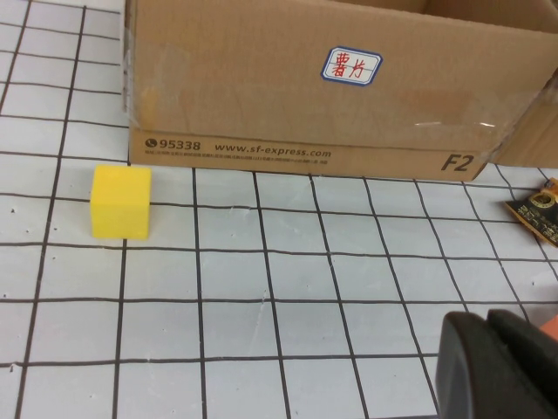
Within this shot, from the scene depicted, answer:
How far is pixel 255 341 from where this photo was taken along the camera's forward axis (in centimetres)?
33.7

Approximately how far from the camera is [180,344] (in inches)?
12.74

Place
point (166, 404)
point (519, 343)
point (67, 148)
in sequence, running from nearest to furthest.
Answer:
point (519, 343), point (166, 404), point (67, 148)

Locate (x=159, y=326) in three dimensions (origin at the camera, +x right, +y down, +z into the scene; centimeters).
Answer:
(-7.2, 6.5, 32.8)

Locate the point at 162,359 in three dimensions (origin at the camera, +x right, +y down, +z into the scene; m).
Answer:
(-0.067, 0.082, 0.315)

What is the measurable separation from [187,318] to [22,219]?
5.12 inches

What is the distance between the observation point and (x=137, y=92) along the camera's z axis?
35.0cm

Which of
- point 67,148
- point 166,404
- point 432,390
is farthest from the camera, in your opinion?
point 67,148

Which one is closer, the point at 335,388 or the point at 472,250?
the point at 335,388

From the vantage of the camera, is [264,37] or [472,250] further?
[472,250]

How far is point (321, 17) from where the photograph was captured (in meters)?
0.323

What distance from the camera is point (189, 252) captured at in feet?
1.208

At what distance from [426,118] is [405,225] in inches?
3.45

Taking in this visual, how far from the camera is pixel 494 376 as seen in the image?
83 millimetres

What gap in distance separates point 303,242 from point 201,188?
0.089 metres

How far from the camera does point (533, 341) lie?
9.5 cm

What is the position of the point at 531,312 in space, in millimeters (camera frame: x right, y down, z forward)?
(194, 69, 407)

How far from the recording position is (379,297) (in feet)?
1.254

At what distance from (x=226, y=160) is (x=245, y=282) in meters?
0.106

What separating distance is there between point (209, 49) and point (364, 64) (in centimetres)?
10.3

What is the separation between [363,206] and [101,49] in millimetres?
279

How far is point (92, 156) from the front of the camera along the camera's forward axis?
1.327 feet
